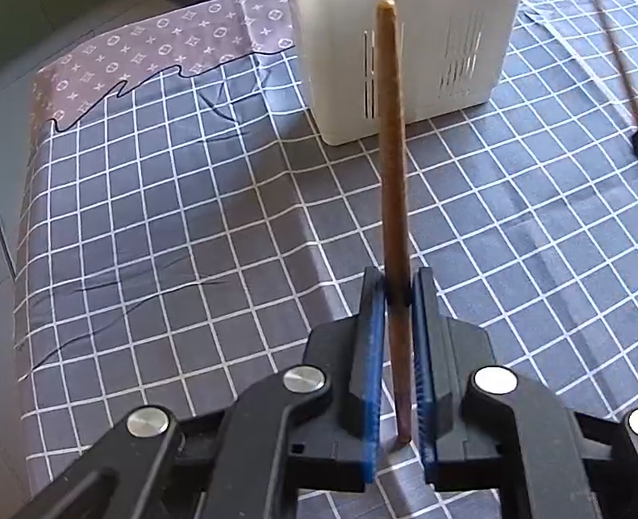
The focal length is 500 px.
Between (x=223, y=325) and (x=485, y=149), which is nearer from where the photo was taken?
(x=223, y=325)

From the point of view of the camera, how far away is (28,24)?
1372 mm

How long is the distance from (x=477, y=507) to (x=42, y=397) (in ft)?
0.836

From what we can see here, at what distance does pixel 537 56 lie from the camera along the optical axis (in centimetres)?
35.3

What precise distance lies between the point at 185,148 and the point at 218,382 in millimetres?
169

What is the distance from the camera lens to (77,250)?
31.3cm

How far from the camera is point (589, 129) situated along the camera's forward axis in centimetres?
31.5

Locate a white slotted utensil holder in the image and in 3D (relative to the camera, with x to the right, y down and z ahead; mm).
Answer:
[412, 2], at (47, -134, 233)

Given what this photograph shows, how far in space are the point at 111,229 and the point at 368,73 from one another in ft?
0.651

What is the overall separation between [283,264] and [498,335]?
0.130 meters

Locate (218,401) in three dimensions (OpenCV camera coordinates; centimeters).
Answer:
(-5.6, 7.9, 26.2)

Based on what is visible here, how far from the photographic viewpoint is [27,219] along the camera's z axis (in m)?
0.337

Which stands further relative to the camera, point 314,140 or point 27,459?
point 314,140

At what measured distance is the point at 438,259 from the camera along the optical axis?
0.286 metres

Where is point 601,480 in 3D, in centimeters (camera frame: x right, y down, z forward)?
(4.3, 3.9, 6.6)

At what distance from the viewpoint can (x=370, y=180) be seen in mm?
315

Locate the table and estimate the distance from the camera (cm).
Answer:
(206, 200), 32.1 cm

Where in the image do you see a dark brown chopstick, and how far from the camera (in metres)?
(392,136), 0.104 metres

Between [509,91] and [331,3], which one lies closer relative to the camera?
[331,3]

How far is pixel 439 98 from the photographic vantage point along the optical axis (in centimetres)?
31.4
